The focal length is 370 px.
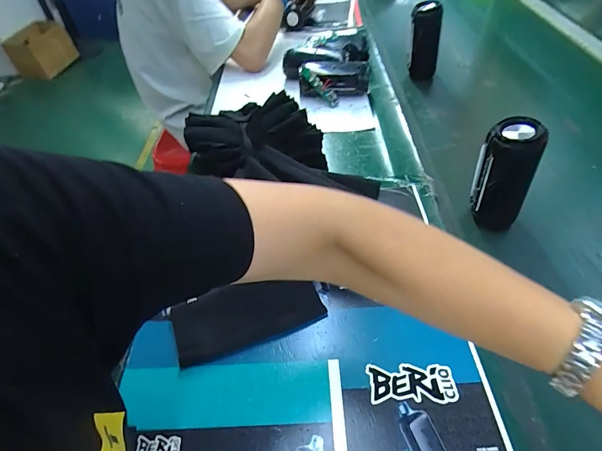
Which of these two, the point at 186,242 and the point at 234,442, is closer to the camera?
the point at 186,242

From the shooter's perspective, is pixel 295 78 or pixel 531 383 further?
pixel 295 78

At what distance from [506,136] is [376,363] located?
29.9cm

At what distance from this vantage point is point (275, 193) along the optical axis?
262mm

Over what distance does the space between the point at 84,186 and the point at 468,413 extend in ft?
1.218

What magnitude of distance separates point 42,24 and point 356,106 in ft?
5.618

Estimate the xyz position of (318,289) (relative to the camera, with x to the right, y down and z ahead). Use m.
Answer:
(0.022, 0.080, 0.459)

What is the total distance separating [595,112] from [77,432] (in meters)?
0.875

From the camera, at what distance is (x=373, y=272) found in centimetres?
27.4

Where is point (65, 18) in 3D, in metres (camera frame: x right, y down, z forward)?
(-1.216, -1.069, 1.906)

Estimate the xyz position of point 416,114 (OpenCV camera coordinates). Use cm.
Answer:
(22.2, -21.4, 71.0)

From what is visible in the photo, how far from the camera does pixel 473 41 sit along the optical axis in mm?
1270

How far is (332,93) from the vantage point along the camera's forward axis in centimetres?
72.0

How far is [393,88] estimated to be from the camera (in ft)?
2.455

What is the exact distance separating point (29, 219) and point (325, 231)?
17.3cm

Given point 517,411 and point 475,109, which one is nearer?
point 517,411

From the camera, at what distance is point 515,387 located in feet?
1.201

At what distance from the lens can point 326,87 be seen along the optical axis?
2.339 ft

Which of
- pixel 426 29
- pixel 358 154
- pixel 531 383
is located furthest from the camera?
pixel 426 29

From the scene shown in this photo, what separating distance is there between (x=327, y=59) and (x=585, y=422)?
67.8 cm

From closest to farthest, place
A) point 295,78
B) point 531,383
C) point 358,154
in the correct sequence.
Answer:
point 531,383, point 358,154, point 295,78

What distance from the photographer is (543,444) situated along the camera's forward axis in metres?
0.341

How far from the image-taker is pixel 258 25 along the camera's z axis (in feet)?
2.584
